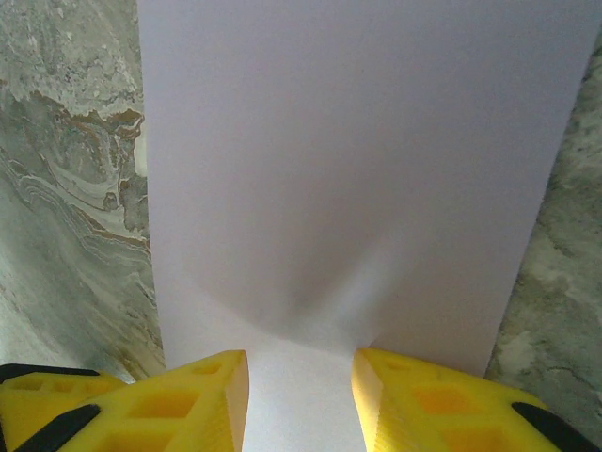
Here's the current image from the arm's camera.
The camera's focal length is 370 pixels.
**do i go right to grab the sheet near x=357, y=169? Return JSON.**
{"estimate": true}

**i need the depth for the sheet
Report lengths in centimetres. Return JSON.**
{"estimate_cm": 7.6}

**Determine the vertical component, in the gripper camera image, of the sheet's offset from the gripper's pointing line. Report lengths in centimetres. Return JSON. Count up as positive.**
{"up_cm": 5.0}

